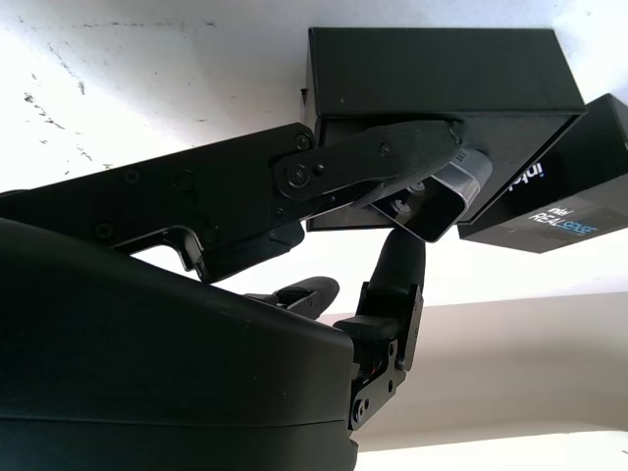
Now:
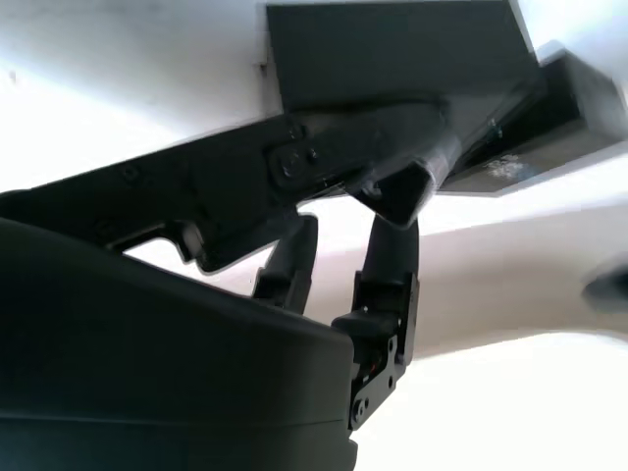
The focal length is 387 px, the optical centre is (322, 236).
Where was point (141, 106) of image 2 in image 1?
[194, 119]
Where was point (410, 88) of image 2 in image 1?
[446, 103]
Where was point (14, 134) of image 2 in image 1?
[81, 138]
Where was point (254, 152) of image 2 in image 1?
moved
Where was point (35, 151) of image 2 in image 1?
[96, 157]
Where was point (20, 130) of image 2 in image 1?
[86, 133]
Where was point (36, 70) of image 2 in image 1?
[108, 75]
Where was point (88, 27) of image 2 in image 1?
[157, 37]
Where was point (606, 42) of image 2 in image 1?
out of view
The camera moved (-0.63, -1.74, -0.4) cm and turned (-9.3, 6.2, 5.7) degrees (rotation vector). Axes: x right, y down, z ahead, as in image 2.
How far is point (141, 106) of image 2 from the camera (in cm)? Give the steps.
Same point in image 1: (194, 119)
Lens distortion: small
With the camera's turn undone = (194, 119) rotated by (9.3, -6.2, -5.7) degrees = (120, 56)
Shift in y = 56 - 106 = -50 px
Pixels from centre = 56 - 236 = -180 px
Depth = (focal length * move down - pixels from centre * move ahead) / shift = (387 * (-1.74) - (-180) * (-0.4)) / (-50) = (-673.38 - 72) / (-50) = -745.38 / (-50) = 14.9 cm
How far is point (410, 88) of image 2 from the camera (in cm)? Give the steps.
Same point in image 1: (446, 103)
Lens distortion: small
With the camera's turn undone = (446, 103) rotated by (9.3, -6.2, -5.7) degrees = (391, 22)
Shift in y = 22 - 88 = -66 px
Pixels from centre = 22 - 236 = -214 px
Depth = (focal length * move down - pixels from centre * move ahead) / shift = (387 * (-1.74) - (-214) * (-0.4)) / (-66) = (-673.38 - 85.6) / (-66) = -758.98 / (-66) = 11.5 cm
